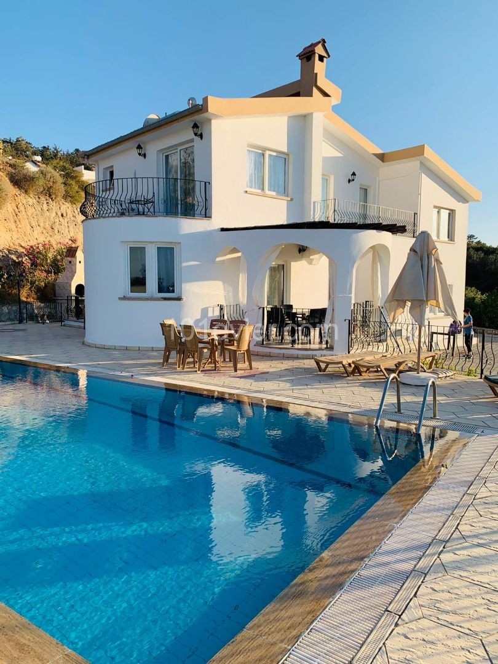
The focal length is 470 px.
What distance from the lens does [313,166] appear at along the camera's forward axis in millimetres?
17250

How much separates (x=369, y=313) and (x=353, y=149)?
26.3 feet

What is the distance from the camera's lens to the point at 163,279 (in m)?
15.4

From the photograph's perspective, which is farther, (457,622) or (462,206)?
(462,206)

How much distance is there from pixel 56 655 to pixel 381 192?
21824 mm

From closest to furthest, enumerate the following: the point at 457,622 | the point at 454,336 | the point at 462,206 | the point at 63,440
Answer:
the point at 457,622, the point at 63,440, the point at 454,336, the point at 462,206

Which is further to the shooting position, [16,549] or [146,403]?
[146,403]

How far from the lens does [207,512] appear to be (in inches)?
197

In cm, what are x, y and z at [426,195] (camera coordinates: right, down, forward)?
(783, -601, 2084)

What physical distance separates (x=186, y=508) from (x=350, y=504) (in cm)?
179

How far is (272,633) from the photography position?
2.95 m

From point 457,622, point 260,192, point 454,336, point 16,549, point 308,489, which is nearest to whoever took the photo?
point 457,622

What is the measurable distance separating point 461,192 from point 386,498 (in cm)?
2145

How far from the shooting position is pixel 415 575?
346 centimetres

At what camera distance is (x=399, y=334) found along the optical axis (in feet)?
59.3

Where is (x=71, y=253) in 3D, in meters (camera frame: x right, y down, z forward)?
(-10.43, -4.59, 27.67)

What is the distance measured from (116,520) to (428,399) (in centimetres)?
641

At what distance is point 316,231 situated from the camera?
13.7m

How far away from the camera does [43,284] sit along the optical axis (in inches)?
1130

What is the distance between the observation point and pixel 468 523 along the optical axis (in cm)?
430

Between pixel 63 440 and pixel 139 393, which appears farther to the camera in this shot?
pixel 139 393

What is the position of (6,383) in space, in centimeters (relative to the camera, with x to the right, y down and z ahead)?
(-578, 122, 1126)

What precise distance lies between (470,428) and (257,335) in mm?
8741
